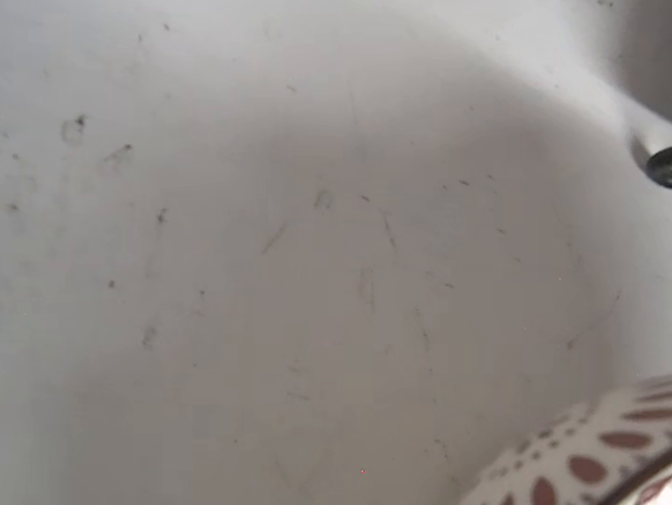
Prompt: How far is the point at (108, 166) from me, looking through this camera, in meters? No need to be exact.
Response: 0.11 meters

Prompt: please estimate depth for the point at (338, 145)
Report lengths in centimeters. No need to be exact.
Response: 12 centimeters

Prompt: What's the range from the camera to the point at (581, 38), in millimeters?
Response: 146 millimeters

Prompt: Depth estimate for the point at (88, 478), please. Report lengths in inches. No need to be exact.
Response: 4 inches

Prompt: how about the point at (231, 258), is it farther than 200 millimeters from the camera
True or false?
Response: False

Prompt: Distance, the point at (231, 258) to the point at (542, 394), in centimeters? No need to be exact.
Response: 7 centimeters

